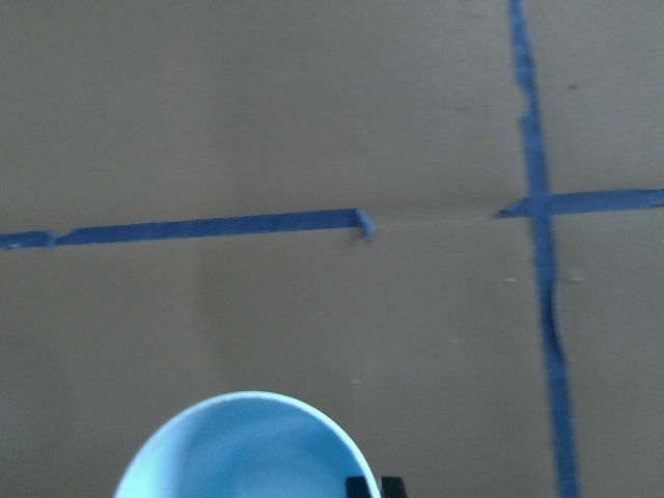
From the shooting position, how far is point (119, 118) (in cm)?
28.2

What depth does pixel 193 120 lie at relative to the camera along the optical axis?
0.27 m

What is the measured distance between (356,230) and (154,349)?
0.13 metres

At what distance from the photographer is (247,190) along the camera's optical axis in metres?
0.26

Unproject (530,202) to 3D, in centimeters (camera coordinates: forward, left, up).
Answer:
(23.7, -9.8, 2.2)

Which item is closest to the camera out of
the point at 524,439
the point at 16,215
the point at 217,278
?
the point at 524,439

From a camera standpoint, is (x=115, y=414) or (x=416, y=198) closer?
(x=416, y=198)

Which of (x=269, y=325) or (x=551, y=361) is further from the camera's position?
(x=269, y=325)

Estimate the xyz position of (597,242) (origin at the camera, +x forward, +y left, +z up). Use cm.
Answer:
(23.1, -12.7, 0.2)

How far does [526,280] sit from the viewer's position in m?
0.23

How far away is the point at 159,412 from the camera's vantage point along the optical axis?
0.862 feet

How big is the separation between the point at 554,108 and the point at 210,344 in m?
0.22

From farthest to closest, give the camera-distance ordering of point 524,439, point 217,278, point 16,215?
1. point 16,215
2. point 217,278
3. point 524,439

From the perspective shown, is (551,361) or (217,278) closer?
(551,361)

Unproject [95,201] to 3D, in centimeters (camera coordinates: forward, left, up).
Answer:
(28.0, 13.9, 2.7)

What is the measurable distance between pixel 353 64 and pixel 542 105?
9.9 cm

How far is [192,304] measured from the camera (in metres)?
0.26

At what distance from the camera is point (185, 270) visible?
0.27m

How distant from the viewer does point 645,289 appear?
0.740 feet

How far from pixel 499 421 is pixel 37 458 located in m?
0.26

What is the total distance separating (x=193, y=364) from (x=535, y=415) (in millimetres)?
177

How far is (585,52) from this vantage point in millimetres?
238

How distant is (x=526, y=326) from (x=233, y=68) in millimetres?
208
